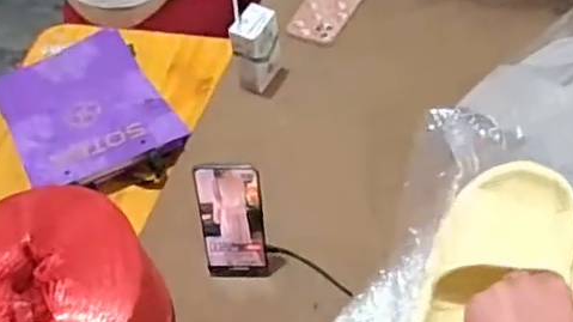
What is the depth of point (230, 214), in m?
0.813
